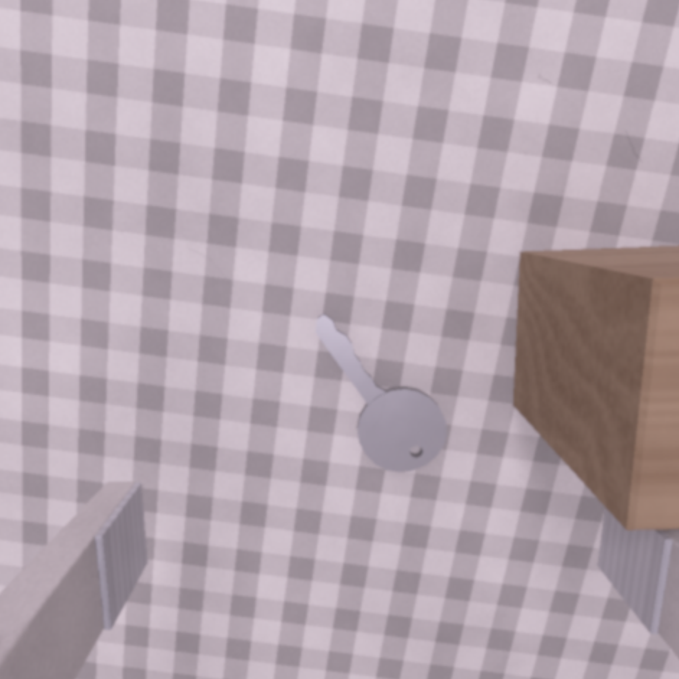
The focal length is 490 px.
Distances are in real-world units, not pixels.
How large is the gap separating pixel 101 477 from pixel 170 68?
127 mm

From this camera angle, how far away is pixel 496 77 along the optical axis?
0.13 metres

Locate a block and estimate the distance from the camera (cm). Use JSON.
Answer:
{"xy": [633, 376], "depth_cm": 9.0}

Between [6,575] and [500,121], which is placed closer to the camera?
[500,121]

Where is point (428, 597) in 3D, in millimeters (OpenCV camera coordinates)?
(31, 88, 173)

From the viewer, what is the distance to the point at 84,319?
0.487ft

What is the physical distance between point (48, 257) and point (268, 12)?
0.09m

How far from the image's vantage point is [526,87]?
13.3cm

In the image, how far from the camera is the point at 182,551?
16.8 cm

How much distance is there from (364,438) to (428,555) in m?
0.05

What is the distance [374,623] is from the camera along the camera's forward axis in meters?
0.17

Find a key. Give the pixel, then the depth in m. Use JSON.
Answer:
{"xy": [388, 411], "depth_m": 0.153}

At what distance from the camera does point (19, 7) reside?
12.7cm

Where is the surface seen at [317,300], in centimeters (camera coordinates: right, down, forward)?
(-0.7, -1.2, 14.7)

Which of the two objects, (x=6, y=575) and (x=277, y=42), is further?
(x=6, y=575)

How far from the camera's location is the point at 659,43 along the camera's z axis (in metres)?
0.13

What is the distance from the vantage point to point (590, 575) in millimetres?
171

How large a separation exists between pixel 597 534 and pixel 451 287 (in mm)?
97
